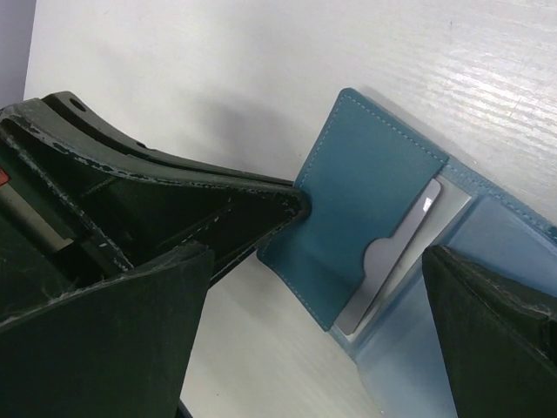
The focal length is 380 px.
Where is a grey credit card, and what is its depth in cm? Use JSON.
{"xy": [383, 252], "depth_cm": 16.9}
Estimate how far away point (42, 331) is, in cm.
6.2
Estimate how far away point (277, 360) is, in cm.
21.3
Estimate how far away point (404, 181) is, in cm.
16.2
